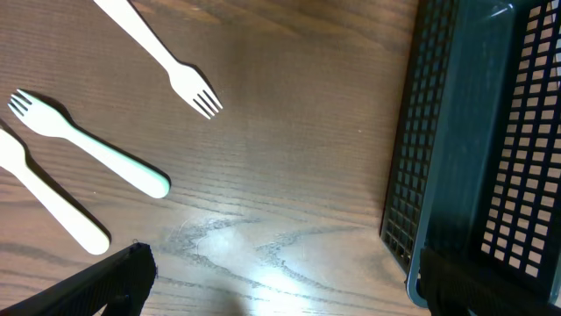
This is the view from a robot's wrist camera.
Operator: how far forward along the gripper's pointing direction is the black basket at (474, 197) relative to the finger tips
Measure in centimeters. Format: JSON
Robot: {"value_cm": 18}
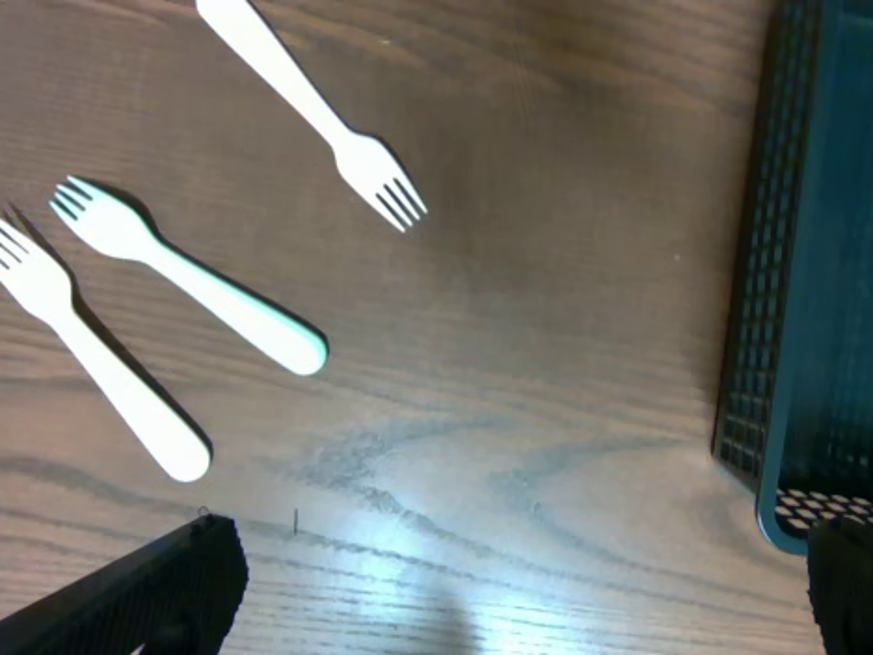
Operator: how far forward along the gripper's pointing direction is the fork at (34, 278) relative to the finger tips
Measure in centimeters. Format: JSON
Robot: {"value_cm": 21}
